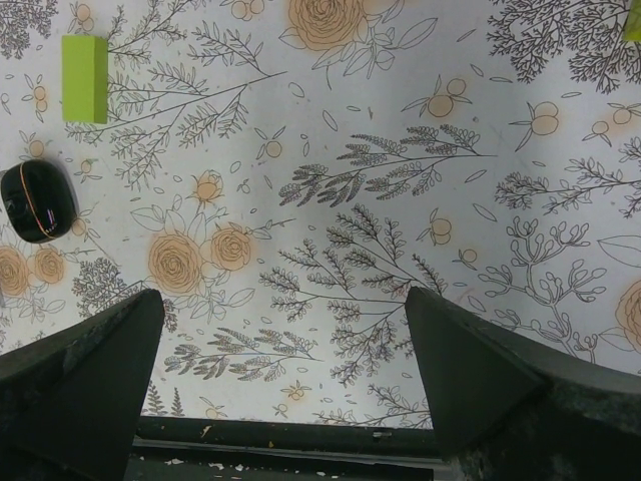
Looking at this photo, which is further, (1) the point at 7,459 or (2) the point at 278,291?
(2) the point at 278,291

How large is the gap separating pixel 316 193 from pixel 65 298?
201 millimetres

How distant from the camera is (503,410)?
0.087 metres

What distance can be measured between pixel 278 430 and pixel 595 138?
0.772 ft

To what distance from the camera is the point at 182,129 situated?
25.3 cm

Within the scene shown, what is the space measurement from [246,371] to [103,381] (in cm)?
17.9

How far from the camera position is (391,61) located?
220mm

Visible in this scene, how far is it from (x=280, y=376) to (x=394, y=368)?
0.069 meters

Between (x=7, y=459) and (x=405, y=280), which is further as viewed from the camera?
(x=405, y=280)

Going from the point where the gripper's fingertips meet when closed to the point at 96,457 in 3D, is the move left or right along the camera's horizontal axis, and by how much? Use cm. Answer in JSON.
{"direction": "left", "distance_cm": 3.9}

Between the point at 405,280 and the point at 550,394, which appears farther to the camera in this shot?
the point at 405,280

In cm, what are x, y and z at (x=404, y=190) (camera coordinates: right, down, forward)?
(4.3, -2.6, 22.9)

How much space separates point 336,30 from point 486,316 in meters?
0.166

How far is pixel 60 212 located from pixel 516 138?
0.880 feet

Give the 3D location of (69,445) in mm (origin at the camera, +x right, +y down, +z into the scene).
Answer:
(-51, 42, 83)

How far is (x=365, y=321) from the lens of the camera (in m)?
0.246

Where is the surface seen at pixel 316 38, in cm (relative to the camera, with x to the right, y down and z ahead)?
(-0.2, -10.5, 22.6)

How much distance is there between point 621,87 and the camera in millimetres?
199

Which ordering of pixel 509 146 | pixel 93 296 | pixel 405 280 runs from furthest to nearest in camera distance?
pixel 93 296 → pixel 405 280 → pixel 509 146

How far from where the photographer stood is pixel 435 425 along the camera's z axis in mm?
127

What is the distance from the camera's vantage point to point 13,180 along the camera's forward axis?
26.2 centimetres

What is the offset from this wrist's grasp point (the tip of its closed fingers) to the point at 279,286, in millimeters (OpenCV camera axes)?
(-12, 7, 106)

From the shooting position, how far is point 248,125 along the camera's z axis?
0.243m

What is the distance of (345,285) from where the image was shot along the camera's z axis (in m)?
0.245

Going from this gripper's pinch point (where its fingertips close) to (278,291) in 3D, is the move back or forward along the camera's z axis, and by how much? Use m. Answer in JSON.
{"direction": "forward", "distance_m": 0.107}

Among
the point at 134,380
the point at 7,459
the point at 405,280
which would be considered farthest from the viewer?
the point at 405,280

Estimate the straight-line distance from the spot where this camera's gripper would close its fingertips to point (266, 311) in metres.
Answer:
0.115
